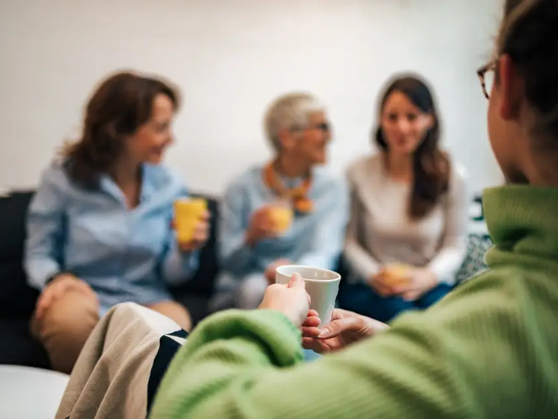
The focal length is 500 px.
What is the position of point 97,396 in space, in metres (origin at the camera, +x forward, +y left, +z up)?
(0.68, 0.24, -0.25)

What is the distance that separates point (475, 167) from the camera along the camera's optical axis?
269 centimetres

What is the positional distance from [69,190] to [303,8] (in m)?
1.47

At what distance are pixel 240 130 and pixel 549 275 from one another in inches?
84.3

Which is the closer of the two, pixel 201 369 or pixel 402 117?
pixel 201 369

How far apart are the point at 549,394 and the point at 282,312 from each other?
0.24m

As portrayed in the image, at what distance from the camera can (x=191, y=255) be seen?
168 centimetres

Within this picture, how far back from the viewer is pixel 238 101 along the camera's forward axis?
96.9 inches

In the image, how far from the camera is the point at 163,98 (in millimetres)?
1719

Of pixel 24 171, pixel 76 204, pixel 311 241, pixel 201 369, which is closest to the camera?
pixel 201 369

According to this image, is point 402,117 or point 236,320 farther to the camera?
point 402,117

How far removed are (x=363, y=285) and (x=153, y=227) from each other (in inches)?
28.1

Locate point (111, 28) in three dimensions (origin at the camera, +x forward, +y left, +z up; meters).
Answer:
(2.30, 0.77, 0.83)

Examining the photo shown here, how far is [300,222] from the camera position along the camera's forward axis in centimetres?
195

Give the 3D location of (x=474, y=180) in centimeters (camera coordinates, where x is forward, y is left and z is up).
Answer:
(270, -106, 16)

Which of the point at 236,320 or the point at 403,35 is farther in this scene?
the point at 403,35

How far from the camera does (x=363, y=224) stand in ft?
6.48

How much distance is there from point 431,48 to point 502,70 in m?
2.28

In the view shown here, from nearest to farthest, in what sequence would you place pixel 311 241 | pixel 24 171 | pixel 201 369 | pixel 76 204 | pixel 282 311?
pixel 201 369, pixel 282 311, pixel 76 204, pixel 311 241, pixel 24 171

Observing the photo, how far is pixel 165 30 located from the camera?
234cm

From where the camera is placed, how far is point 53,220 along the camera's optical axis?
1653mm

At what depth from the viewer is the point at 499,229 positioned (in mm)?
496

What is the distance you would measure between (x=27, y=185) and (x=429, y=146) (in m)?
1.78
